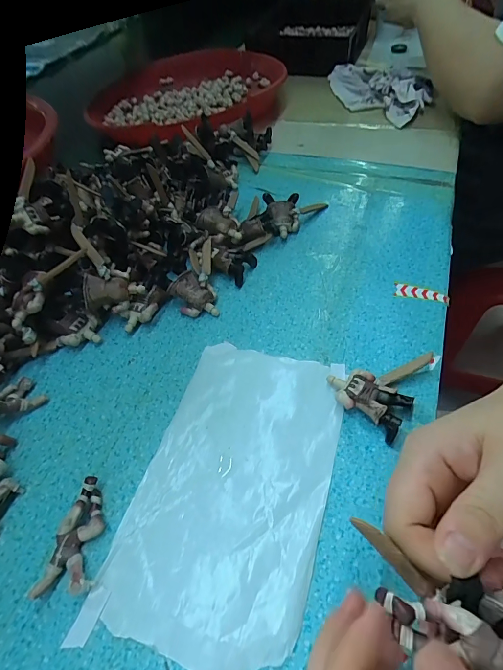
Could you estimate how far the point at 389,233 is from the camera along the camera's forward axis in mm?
382

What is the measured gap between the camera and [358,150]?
0.574 meters

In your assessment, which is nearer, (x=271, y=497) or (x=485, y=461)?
(x=485, y=461)

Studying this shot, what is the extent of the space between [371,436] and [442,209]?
28.4 centimetres

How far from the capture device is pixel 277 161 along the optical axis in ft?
1.551

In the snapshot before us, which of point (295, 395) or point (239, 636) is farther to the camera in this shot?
point (295, 395)

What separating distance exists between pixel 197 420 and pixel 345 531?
0.401 ft

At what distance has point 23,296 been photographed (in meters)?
0.291

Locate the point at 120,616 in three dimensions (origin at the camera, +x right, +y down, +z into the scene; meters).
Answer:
(-0.073, 0.157, 0.205)

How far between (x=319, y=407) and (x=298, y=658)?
0.144 m

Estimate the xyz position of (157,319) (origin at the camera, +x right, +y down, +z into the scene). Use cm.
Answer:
(-8.5, -1.4, 33.5)

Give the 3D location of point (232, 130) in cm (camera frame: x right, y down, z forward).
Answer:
(-2.4, -25.6, 46.1)

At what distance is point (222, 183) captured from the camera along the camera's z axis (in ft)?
1.373

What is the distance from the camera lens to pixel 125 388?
294 millimetres

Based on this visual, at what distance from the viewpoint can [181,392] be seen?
0.949 ft

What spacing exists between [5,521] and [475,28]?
2.109ft

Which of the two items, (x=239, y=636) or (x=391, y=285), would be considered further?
(x=391, y=285)

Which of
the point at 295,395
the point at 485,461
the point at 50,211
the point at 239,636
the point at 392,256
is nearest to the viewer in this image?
the point at 485,461

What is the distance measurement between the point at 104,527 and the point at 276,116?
1.782 ft

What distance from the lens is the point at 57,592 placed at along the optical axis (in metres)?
0.214

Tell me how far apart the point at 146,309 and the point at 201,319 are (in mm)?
48

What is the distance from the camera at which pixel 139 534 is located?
0.229m

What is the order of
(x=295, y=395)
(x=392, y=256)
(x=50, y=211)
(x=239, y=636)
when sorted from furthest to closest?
(x=392, y=256) → (x=50, y=211) → (x=295, y=395) → (x=239, y=636)
